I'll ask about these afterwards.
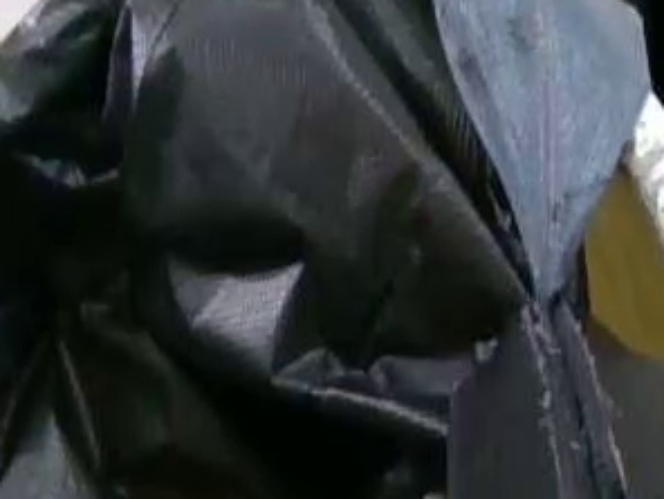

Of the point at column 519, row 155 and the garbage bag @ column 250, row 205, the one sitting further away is the garbage bag @ column 250, row 205.
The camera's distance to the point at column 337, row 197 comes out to 14.7 cm.
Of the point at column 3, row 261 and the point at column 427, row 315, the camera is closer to the point at column 427, row 315.
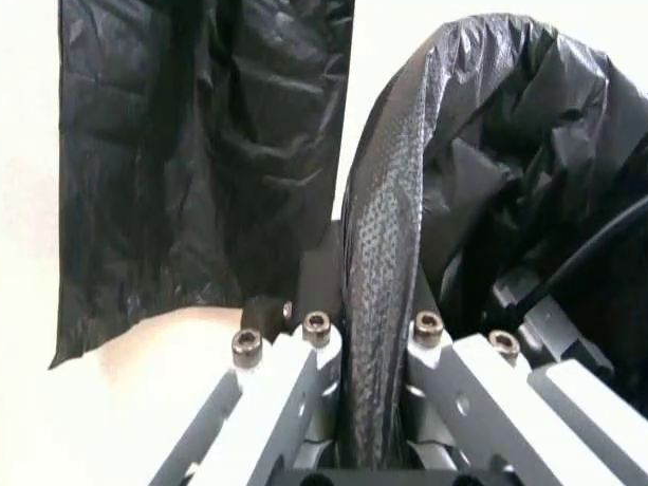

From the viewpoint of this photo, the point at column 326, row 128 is 39.9 cm away.
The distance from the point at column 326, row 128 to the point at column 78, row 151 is 24.2 cm.
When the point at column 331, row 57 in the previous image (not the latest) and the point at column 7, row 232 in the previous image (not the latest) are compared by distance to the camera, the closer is the point at column 331, row 57 in the previous image (not the latest).
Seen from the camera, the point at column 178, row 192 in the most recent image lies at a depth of 35.8 cm.
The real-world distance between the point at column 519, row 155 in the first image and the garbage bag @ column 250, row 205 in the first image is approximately 5.6 cm.
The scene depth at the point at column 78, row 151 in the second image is 25.6 cm.
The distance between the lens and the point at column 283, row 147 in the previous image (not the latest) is 15.1 cm.
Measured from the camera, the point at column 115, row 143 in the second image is 27.6 cm away.
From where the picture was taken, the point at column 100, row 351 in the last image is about 35.8 cm away.
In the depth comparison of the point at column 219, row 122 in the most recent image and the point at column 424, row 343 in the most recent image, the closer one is the point at column 424, row 343 in the most recent image.
